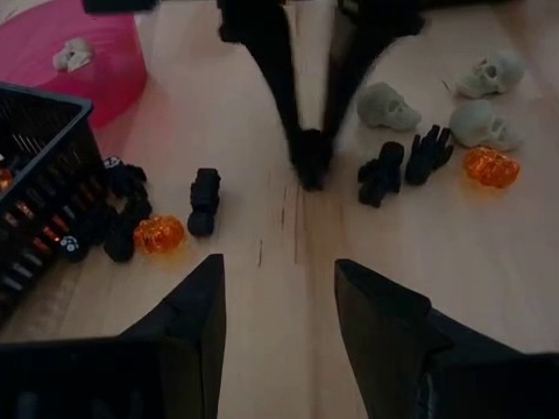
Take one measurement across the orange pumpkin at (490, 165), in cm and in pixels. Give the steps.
Physical size ≈ 1.8 cm
Edges: (481, 185), (498, 151)
Size in pixels = √((498 - 481)² + (185 - 151)²) = 38 px
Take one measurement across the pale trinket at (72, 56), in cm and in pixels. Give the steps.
Physical size ≈ 2.9 cm
Edges: (59, 70), (86, 43)
Size in pixels = √((86 - 59)² + (70 - 43)²) = 38 px
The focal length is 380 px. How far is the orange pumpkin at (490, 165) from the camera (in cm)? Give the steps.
Distance = focal length · physical size / size in pixels = 380 · 1.8 / 38 = 18.0 cm
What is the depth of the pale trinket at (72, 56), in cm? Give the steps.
Distance = focal length · physical size / size in pixels = 380 · 2.9 / 38 = 29.0 cm
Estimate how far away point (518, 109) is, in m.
0.198
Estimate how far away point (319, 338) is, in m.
0.148
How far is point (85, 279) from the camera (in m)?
0.183
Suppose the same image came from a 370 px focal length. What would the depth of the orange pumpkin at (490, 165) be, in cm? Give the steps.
Distance = focal length · physical size / size in pixels = 370 · 1.8 / 38 = 17.5 cm
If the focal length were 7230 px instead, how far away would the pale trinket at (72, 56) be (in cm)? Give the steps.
Distance = focal length · physical size / size in pixels = 7230 · 2.9 / 38 = 551.8 cm
